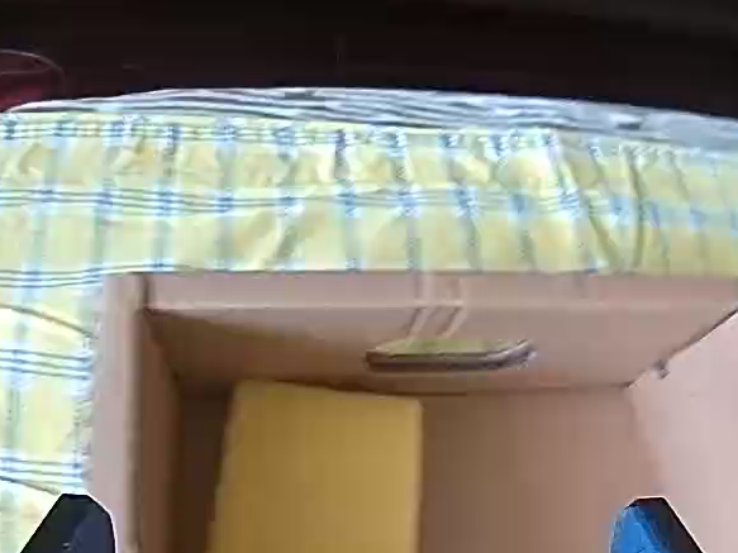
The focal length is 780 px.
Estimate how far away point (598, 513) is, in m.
0.302
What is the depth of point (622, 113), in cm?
44.7
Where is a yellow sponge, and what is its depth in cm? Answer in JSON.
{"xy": [319, 480], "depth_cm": 26.9}
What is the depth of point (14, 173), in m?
0.352
